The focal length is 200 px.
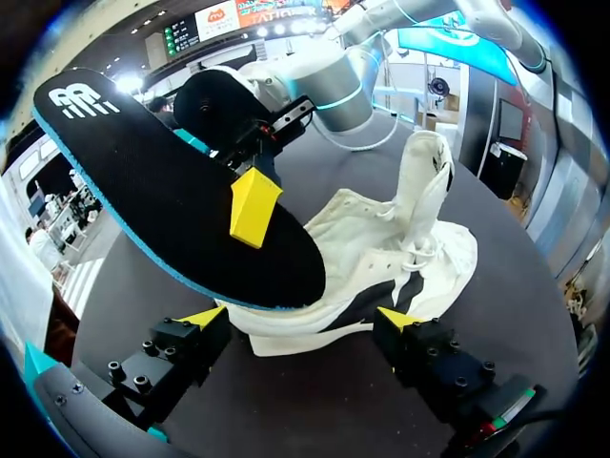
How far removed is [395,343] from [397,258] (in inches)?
2.61

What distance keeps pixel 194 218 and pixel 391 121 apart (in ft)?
2.846

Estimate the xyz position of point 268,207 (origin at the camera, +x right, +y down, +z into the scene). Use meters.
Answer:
(-0.020, -0.015, 0.114)

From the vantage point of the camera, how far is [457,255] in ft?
0.481

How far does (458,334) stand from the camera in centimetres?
15.3

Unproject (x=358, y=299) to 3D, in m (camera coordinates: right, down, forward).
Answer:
(0.038, 0.044, 0.128)

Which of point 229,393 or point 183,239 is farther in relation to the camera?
point 229,393

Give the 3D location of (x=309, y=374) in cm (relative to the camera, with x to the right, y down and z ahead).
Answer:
(0.6, 13.5, 16.0)

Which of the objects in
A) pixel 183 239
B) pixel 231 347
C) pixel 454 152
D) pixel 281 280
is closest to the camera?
pixel 183 239

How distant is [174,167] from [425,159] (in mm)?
159

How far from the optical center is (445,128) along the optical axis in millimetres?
1325

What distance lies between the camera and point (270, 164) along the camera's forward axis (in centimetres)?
12.7

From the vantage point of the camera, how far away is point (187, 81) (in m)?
0.107

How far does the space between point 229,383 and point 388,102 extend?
5358 millimetres

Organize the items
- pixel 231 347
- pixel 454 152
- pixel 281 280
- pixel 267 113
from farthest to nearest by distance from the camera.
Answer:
pixel 454 152 > pixel 231 347 > pixel 267 113 > pixel 281 280

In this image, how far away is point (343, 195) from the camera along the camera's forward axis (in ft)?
0.503

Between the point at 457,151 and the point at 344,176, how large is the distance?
1.852m

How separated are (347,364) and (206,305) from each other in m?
0.183

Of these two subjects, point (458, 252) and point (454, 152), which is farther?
point (454, 152)

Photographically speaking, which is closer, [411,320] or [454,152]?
[411,320]

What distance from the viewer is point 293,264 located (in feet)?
0.426

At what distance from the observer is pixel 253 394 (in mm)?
148

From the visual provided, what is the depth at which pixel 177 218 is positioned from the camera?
0.076 meters
